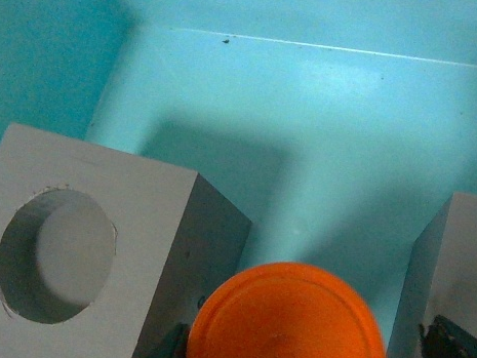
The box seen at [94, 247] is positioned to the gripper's left.
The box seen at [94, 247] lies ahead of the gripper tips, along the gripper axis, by 6 centimetres.
